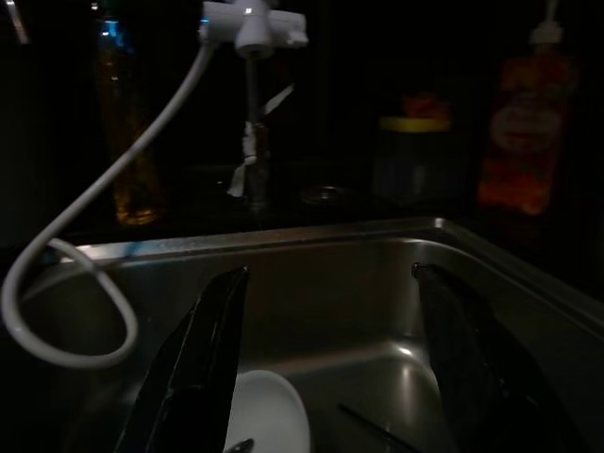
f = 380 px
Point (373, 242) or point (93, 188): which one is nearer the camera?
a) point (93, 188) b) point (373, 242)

a

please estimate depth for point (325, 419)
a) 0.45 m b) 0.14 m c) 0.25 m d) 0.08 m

a

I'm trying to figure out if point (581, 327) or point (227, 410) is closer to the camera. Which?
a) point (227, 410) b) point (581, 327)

a

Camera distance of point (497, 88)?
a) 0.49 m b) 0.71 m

a

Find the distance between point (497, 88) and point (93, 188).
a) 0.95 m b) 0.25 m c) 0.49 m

c

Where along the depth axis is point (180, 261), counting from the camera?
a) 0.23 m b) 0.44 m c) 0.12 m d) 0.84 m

b

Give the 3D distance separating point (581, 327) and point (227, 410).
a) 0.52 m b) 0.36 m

b

